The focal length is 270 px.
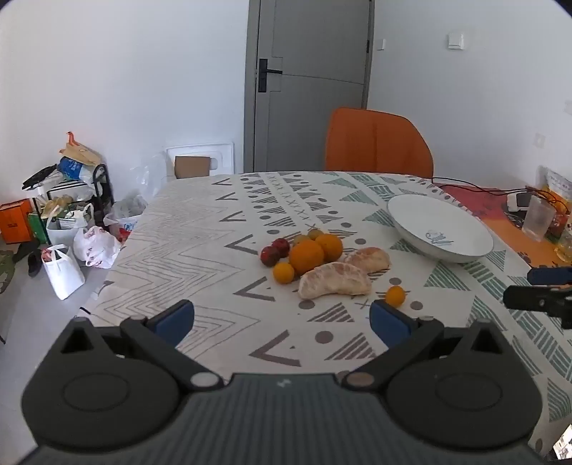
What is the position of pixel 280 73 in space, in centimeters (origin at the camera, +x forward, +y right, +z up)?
(150.3, -1.6, 108.6)

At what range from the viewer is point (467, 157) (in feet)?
3.165

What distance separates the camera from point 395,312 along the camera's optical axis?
0.384 ft

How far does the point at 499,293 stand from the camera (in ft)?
0.966

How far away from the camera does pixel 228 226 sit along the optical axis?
404 millimetres

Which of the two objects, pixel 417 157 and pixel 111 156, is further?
pixel 111 156

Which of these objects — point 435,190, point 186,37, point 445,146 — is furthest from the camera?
point 186,37

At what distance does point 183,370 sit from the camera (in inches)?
2.43

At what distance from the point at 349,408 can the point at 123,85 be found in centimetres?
192.5

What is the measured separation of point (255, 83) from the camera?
150.5cm

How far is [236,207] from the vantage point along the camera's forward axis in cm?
46.1

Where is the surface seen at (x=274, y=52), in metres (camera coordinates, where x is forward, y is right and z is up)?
(1.413, -0.055, 1.208)

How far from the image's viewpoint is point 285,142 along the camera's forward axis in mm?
1772

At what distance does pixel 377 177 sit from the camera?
657 mm

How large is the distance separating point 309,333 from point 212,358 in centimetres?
9.6

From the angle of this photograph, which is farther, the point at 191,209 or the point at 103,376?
the point at 191,209

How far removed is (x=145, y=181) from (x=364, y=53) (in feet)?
5.733

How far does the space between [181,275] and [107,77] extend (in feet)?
5.766

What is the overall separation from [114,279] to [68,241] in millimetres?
1425

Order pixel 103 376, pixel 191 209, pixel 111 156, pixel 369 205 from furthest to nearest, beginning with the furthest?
1. pixel 111 156
2. pixel 369 205
3. pixel 191 209
4. pixel 103 376

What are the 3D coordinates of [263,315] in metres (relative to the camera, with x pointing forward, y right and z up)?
(0.266, -0.020, -0.079)

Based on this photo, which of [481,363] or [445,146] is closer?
[481,363]

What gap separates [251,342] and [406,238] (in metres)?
0.273
